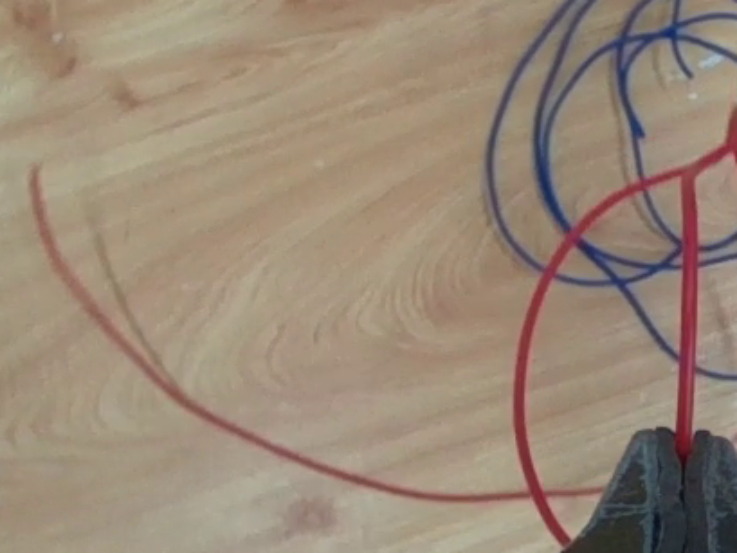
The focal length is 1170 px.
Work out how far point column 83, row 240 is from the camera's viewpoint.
Approximately 15.5 in
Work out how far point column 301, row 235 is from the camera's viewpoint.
Approximately 15.4 in
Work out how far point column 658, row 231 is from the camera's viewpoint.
Approximately 15.1 in
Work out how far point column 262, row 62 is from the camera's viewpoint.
Approximately 15.5 in
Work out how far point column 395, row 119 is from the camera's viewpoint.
Approximately 15.4 in
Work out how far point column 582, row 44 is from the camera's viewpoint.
Approximately 15.3 in
